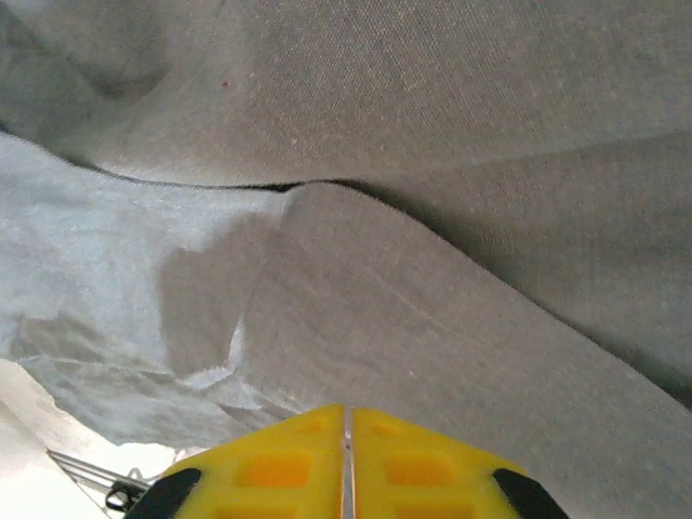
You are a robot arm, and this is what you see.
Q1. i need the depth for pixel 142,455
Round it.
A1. Somewhere near 0.43 meters.

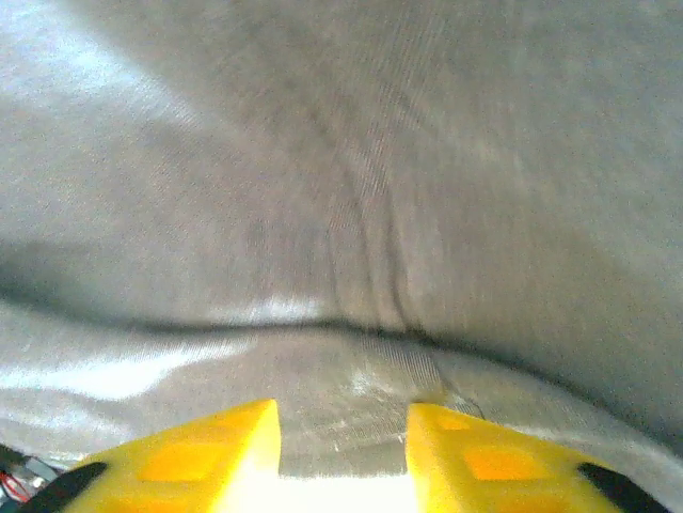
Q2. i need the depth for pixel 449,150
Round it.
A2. Somewhere near 0.06 meters.

